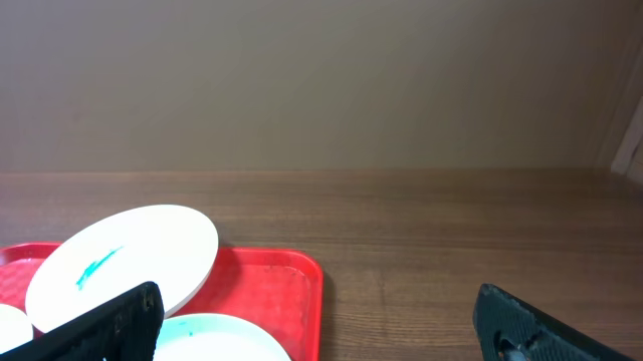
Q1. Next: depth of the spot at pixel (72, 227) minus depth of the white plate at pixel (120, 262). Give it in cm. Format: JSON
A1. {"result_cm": 9.0}

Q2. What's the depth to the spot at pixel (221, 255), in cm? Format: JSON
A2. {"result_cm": 38.8}

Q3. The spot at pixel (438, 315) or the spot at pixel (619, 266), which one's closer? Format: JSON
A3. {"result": "spot at pixel (438, 315)"}

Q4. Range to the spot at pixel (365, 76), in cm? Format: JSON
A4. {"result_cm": 54.9}

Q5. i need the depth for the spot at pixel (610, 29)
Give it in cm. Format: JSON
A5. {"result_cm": 51.0}

